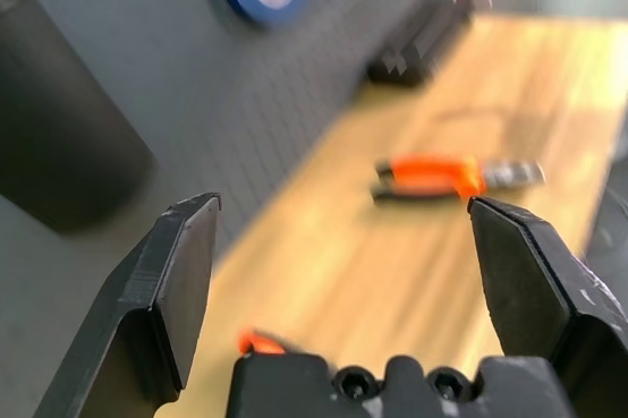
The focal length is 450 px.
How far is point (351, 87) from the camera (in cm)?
56.2
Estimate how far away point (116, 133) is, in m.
0.20
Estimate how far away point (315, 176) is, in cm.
49.7
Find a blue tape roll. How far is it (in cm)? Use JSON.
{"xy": [245, 5], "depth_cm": 36.9}
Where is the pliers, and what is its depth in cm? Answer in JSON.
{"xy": [417, 177], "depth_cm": 45.1}
